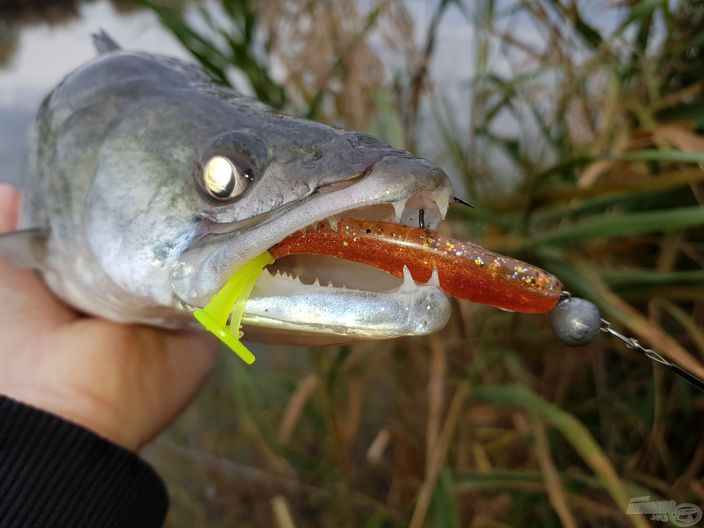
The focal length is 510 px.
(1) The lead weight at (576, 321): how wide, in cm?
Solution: 1.1 centimeters
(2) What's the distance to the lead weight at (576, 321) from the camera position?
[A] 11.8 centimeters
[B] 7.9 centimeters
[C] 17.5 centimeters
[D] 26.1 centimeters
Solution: A
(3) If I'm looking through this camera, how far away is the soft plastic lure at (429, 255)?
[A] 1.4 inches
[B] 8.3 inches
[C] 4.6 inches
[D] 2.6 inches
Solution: C
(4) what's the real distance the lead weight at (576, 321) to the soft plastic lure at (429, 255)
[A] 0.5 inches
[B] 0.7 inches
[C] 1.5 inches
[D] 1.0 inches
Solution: C
